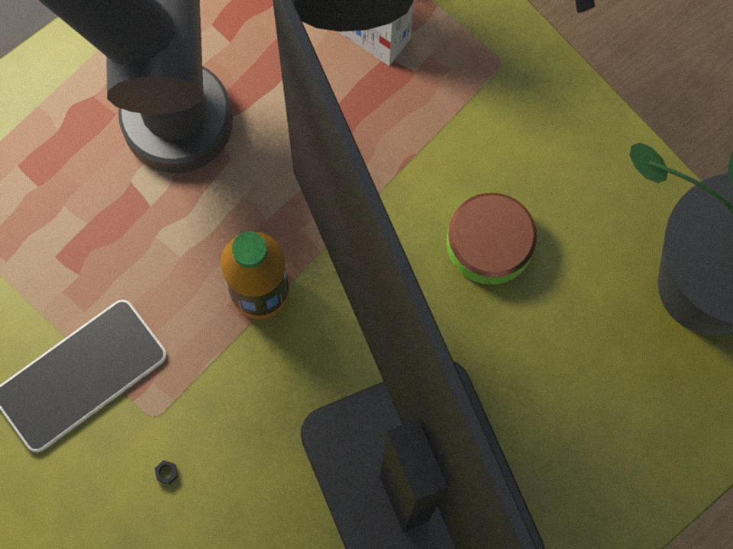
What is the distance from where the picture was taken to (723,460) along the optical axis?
129.9cm

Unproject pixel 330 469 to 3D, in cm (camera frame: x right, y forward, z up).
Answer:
(-3.3, 128.3, -18.1)

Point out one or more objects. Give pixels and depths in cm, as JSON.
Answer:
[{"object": "nut", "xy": [159, 468], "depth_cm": 128.3}, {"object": "can", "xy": [491, 238], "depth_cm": 131.9}]

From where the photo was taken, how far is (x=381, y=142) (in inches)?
54.33

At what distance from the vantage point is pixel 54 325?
1327mm

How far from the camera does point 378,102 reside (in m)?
1.392

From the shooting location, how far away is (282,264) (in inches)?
48.73

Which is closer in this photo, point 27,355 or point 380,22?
point 380,22

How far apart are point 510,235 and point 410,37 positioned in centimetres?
24.1

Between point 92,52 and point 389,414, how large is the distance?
47.9 cm

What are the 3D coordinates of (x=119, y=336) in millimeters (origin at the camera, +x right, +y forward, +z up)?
(-235, 1316, -59)

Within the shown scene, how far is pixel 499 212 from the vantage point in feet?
4.349

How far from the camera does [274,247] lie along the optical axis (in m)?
1.234

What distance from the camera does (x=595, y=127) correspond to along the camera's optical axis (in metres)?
1.387

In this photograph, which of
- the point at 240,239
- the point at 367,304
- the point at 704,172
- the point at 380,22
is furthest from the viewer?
the point at 704,172

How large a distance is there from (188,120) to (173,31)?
14.4cm

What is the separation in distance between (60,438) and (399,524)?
1.074 feet

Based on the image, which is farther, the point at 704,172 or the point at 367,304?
the point at 704,172
